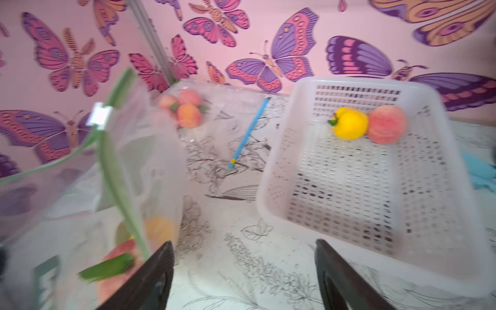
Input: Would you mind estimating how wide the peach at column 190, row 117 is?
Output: 6.9 cm
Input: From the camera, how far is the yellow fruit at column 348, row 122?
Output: 37.2 cm
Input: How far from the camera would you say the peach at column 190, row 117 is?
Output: 51.4 cm
